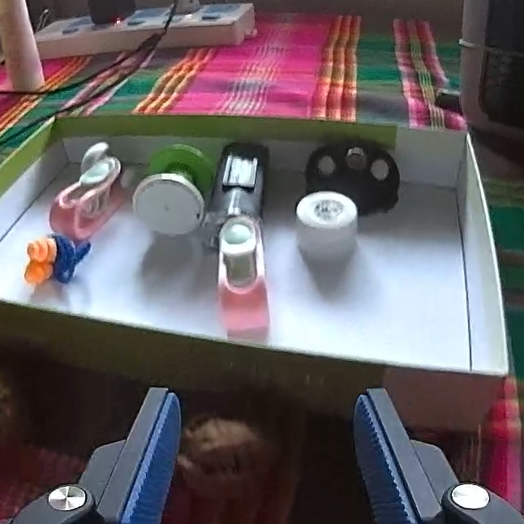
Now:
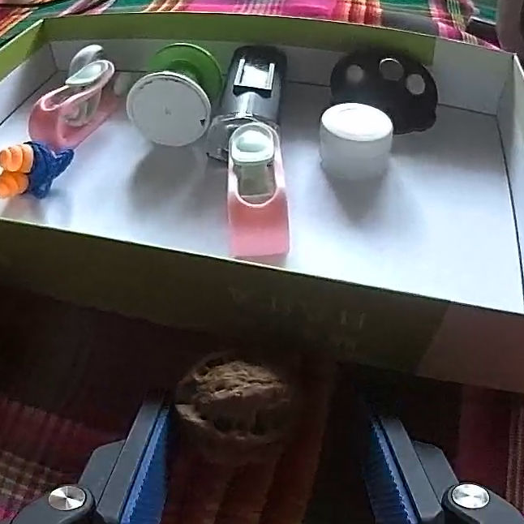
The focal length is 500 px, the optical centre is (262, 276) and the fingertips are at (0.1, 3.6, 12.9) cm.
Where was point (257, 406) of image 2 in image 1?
[235, 452]
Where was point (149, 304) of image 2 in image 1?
[157, 374]
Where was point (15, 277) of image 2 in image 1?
[46, 353]
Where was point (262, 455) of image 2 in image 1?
[243, 490]
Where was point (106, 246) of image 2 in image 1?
[120, 329]
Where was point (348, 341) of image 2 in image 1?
[314, 395]
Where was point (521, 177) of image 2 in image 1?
[469, 248]
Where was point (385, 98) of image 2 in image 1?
[353, 184]
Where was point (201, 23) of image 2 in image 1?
[193, 123]
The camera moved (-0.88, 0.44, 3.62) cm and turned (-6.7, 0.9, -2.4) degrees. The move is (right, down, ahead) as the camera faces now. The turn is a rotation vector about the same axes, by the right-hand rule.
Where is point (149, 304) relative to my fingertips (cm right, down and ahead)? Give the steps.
Match in image 1: (157, 374)
Lens distortion: small
Without the rotation = (157, 374) rotated by (6.7, -0.9, 2.4) degrees = (148, 310)
Parallax in y = 310 − 304 = 6 px, too small to triangulate
Depth ≈ 13.5 cm
Right of the camera = (x − centre x) × depth / focal length = (149 − 262) × 13.5 / 500 = -3.1 cm
Down from the camera = (y − centre y) × depth / focal length = (304 − 276) × 13.5 / 500 = 0.8 cm
From the fingertips = (right, down, depth) − fingertips = (-3.1, 0.8, 13.5) − (0.1, 3.6, 12.9) = (-3.2, -2.8, 0.6) cm
Between the fingers? no
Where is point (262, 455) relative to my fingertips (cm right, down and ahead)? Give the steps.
Match in image 1: (243, 490)
Lens distortion: too large to triangulate
Depth ≈ 11.0 cm
Right of the camera ≈ 0.0 cm
Down from the camera ≈ 4.1 cm
From the fingertips = (right, down, depth) − fingertips = (0.0, 4.1, 11.0) − (0.1, 3.6, 12.9) = (-0.1, 0.5, -1.9) cm
Between the fingers? yes
